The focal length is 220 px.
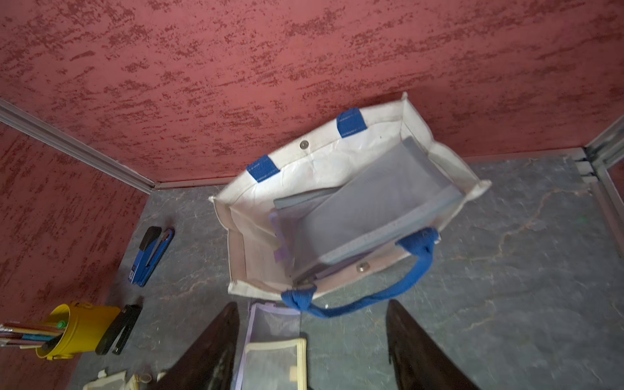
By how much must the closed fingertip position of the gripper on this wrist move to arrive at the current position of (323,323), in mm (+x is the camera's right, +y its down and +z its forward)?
(30, 188, 326)

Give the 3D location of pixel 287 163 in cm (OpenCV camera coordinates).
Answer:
(-3.1, -4.0, 34.1)

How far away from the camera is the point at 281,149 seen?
0.33m

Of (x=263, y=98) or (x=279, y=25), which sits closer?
(x=279, y=25)

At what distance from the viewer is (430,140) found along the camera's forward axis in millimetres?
260

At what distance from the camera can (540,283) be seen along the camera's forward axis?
13.49 inches

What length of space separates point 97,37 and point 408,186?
1.611ft

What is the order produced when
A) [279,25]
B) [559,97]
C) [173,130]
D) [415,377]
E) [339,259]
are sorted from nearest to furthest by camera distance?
[415,377], [339,259], [279,25], [559,97], [173,130]

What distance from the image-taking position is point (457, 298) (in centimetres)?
36.9

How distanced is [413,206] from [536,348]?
299 millimetres

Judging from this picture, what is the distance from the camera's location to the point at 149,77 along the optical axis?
0.38m

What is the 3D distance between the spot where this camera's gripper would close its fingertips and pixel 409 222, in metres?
0.18

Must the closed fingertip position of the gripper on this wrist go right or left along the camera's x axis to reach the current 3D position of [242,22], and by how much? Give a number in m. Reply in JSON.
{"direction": "left", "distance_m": 0.086}

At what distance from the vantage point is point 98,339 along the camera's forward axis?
1.700 ft

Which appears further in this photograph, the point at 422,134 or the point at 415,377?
the point at 422,134

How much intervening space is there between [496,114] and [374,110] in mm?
238

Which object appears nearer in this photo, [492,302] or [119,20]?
[119,20]

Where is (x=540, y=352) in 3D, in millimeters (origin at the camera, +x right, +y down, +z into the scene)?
(335, 217, 313)

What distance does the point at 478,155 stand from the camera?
45.1cm

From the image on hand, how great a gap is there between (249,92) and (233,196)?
17.6 centimetres

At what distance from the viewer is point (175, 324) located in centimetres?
52.1

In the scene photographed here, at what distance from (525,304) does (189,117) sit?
2.233 ft

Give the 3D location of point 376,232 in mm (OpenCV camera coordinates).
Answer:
(79, 45, 253)

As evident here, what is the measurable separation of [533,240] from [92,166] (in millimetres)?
1092

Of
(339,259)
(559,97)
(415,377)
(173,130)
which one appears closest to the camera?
(415,377)

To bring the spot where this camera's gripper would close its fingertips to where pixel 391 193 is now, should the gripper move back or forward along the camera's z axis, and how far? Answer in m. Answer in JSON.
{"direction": "forward", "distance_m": 0.182}

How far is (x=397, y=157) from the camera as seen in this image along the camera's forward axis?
11.63 inches
